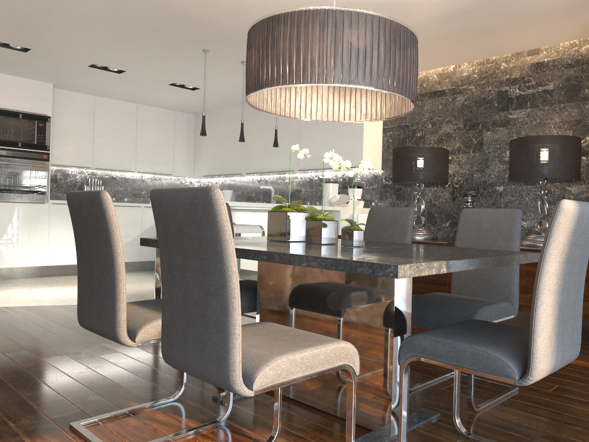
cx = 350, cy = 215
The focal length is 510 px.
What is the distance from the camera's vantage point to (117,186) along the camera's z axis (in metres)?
7.73

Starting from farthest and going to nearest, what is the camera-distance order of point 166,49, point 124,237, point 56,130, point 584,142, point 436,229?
point 124,237 > point 56,130 > point 436,229 > point 166,49 > point 584,142

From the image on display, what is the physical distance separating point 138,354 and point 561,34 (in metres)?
4.11

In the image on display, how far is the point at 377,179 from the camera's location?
6.12 meters

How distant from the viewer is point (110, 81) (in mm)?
6329

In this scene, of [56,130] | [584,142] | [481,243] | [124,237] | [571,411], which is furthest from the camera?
[124,237]

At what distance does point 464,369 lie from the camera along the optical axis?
5.44 feet

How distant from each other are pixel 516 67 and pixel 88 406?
14.9 ft

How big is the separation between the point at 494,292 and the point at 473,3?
2.24 m

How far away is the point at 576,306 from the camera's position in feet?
5.60

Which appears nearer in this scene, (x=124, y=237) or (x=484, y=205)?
(x=484, y=205)

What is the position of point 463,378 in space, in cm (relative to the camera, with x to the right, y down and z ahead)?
(64, 92, 286)

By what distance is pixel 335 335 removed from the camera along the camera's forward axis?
7.38 feet

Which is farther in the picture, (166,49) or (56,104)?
(56,104)

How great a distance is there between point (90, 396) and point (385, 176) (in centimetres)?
423

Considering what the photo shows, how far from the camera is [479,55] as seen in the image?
4931 millimetres

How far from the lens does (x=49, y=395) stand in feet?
7.93

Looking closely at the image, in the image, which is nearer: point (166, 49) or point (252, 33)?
point (252, 33)

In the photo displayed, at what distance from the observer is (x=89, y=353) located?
10.3 ft

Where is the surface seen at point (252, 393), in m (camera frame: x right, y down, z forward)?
(-0.27, 0.48, 1.38)

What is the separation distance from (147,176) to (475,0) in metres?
6.11

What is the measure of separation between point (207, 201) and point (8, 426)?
1.55m

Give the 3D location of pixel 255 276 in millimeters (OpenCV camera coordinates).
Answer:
(-1251, 796, 6657)
